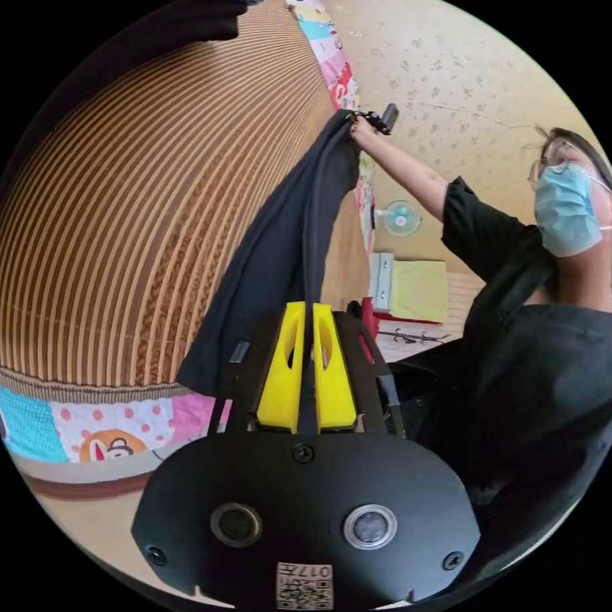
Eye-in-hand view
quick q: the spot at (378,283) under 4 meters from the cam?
yes

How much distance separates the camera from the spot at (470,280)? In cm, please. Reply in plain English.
Measured from the camera, the spot at (470,280) is 213.8 centimeters away.

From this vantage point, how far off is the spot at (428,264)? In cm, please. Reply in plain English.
Relative to the camera, the spot at (428,264) sits at a depth of 216.8 centimeters.

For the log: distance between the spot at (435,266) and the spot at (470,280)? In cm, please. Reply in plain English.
Measured point to point, the spot at (435,266) and the spot at (470,280) are 75.5 centimeters apart.

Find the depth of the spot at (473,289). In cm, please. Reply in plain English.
The spot at (473,289) appears at a camera distance of 208.6 centimeters.

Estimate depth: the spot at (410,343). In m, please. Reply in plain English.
Along the camera's viewing axis, the spot at (410,343) is 2.346 meters out.

